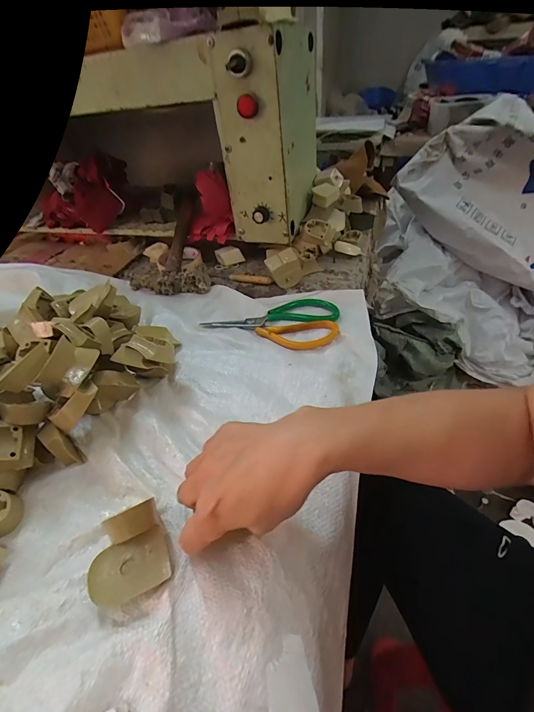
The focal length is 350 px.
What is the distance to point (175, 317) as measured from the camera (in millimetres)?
524

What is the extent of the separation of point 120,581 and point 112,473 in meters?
0.103

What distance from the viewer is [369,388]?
427mm

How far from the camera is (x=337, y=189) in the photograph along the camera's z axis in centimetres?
64.1

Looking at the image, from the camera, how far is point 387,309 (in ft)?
3.030

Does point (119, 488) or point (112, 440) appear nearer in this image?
point (119, 488)

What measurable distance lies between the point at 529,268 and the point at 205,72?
897mm

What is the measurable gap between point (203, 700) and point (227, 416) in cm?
21.9

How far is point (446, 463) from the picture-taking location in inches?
9.72

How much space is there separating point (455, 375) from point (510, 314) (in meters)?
0.212

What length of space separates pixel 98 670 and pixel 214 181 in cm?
69.1

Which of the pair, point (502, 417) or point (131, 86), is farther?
point (131, 86)

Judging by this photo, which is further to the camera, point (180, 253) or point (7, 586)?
point (180, 253)

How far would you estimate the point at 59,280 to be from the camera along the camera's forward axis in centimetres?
62.2

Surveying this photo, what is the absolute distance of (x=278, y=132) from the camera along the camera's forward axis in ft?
1.642

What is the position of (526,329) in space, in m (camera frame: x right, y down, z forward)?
(0.740, -0.075, 1.003)

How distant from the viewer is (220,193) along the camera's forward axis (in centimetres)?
65.3

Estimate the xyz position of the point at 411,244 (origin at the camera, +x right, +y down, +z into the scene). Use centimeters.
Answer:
(40.6, -31.3, 98.6)

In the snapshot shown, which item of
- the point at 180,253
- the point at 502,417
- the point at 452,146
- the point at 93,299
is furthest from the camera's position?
the point at 452,146

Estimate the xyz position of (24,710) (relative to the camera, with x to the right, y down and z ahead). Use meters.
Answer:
(-0.147, 0.215, 0.213)

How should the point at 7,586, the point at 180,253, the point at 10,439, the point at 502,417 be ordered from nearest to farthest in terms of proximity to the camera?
the point at 502,417
the point at 7,586
the point at 10,439
the point at 180,253

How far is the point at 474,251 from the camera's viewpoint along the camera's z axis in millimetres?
956

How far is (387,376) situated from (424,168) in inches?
21.47
